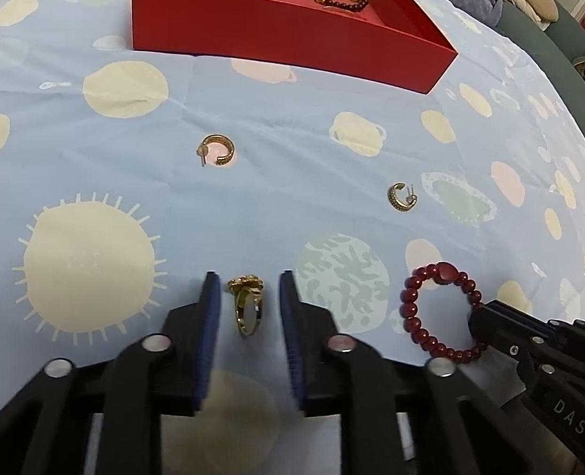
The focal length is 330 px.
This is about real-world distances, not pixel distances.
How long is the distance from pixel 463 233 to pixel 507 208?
0.239ft

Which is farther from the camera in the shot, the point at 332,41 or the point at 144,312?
the point at 332,41

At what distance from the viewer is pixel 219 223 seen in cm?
14.7

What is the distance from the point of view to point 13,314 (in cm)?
9.8

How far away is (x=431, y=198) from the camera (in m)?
0.200

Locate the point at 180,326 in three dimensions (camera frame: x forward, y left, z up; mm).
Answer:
(91, 32, -27)

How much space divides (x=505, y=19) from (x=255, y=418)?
4.843ft

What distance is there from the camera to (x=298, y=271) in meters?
0.151

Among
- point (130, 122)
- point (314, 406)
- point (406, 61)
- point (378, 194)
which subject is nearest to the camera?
point (314, 406)

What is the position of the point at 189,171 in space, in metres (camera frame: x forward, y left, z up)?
(0.152, 0.050, 0.032)

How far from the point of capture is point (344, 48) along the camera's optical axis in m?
0.199

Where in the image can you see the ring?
(247, 305)

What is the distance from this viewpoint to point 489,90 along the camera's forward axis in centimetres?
31.6

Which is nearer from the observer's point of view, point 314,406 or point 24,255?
point 314,406

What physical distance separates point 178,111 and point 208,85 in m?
0.030

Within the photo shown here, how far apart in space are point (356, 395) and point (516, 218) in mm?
240

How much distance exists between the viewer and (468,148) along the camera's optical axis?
241mm

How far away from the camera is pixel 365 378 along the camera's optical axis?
0.071 metres
